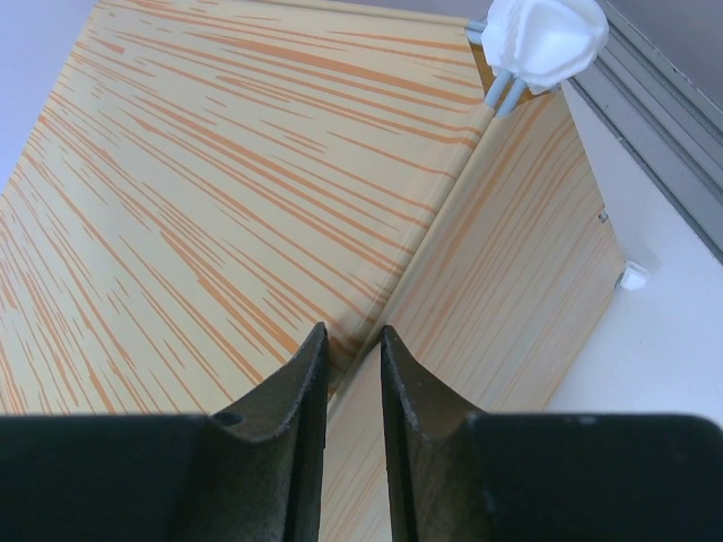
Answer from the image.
Say the depth of the spot at pixel (547,207). Report lengths in inches.
about 7.7 inches
Say the depth of the spot at pixel (53,131). Report lengths in inches.
about 14.0 inches
Say the depth of the spot at pixel (35,348). Report lengths in inches.
about 11.1 inches
